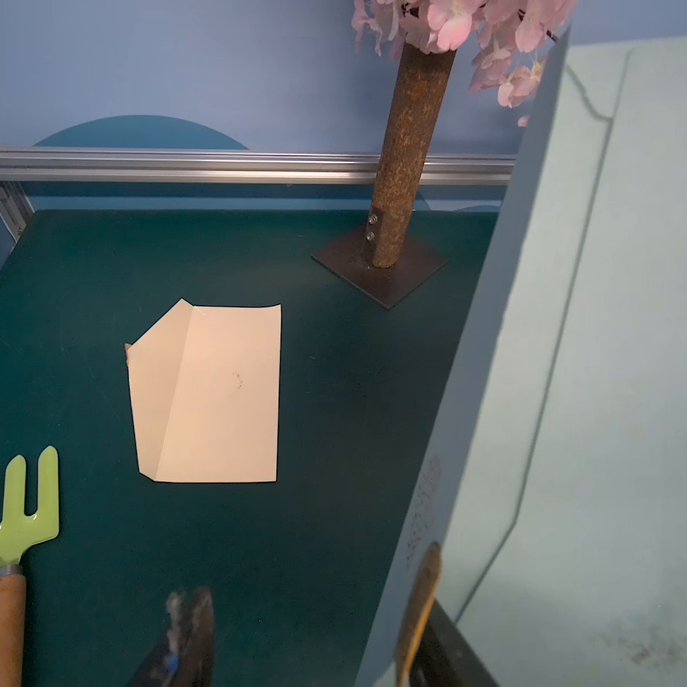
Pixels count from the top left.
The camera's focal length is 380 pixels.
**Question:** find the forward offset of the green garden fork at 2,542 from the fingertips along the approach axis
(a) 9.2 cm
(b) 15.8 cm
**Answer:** b

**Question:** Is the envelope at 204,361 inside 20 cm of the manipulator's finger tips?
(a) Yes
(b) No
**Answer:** b

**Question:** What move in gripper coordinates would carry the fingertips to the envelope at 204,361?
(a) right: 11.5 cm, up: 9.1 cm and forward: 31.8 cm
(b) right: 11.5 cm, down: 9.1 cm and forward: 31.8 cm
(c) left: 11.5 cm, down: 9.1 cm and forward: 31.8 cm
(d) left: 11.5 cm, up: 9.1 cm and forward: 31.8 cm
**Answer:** c

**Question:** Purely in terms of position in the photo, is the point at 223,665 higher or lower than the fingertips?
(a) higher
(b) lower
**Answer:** b

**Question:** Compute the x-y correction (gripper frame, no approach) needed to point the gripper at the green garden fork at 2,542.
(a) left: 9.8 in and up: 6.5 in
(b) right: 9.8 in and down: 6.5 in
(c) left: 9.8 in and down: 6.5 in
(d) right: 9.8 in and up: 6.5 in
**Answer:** c

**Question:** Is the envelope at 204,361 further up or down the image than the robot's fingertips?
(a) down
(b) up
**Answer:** b

